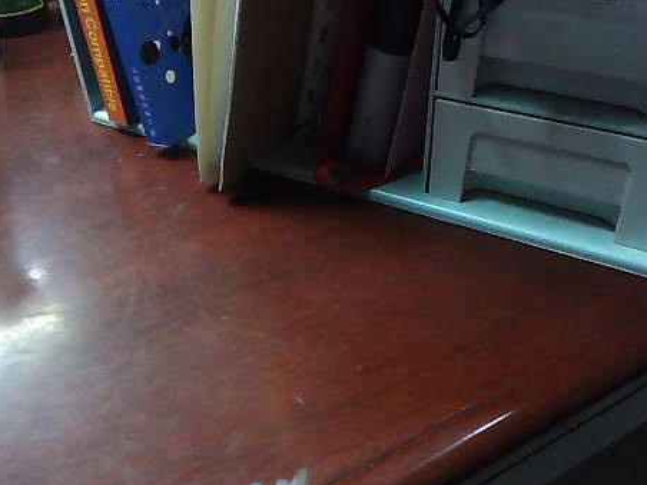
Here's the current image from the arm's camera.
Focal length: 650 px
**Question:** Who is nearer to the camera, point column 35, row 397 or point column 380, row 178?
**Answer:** Point column 35, row 397 is closer to the camera.

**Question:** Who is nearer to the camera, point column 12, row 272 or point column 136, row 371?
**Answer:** Point column 136, row 371 is closer to the camera.

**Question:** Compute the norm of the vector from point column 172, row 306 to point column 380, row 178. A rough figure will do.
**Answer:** ~14 centimetres

